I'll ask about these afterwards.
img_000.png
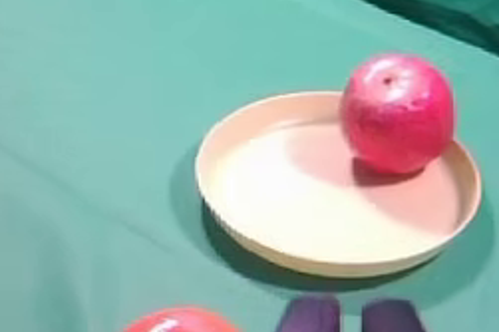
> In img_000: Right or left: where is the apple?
right
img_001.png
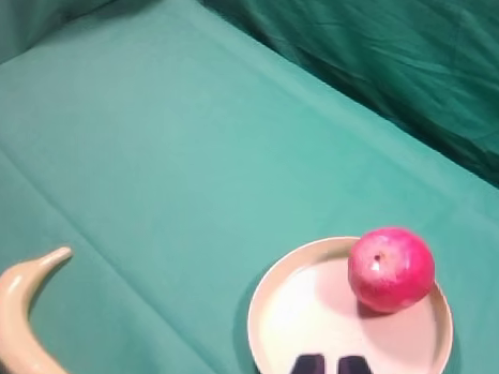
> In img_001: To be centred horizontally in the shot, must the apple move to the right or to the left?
left
